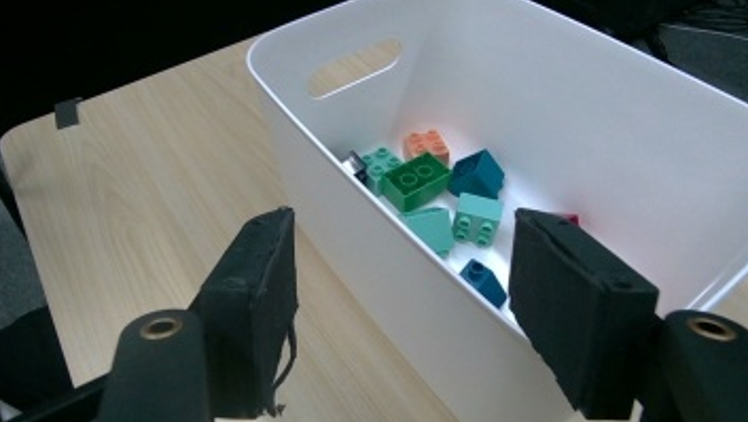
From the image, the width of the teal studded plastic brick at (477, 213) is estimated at 0.028 meters.
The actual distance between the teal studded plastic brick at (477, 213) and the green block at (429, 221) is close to 0.035 meters.
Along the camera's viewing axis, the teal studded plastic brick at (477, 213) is 0.328 meters out.
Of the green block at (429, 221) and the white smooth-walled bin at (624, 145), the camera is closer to the white smooth-walled bin.
